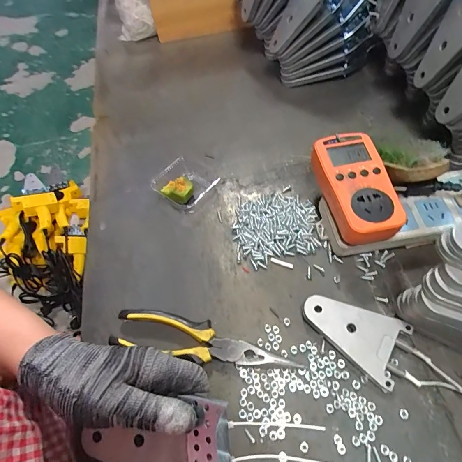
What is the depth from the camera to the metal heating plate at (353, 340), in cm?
32.7
